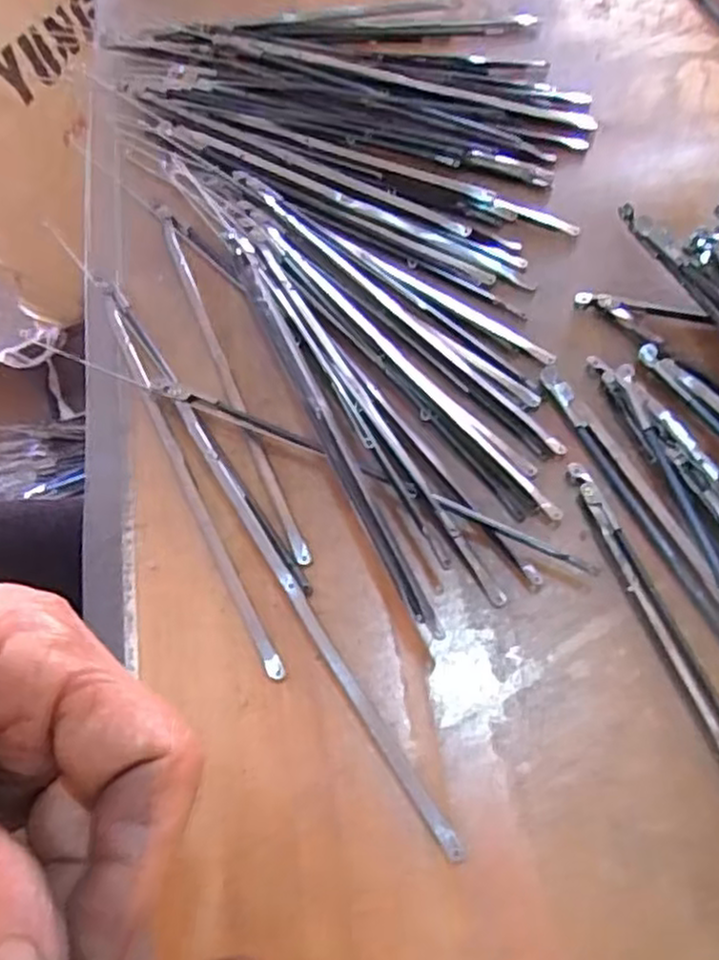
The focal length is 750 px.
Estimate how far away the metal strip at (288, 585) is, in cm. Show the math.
Edge pixels: (102, 289), (459, 858)
Actual span: about 23.1 cm
Span in pixels = sqrt((459 - 102)^2 + (858 - 289)^2) = 672 px
Distance from the camera = focal length * actual span / span in pixels = 750 * 23.1 / 672 = 25.8 cm
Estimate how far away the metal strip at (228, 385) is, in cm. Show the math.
Edge pixels: (161, 209), (306, 568)
Actual span: about 15.2 cm
Span in pixels = sqrt((306 - 161)^2 + (568 - 209)^2) = 387 px
Distance from the camera = focal length * actual span / span in pixels = 750 * 15.2 / 387 = 29.5 cm
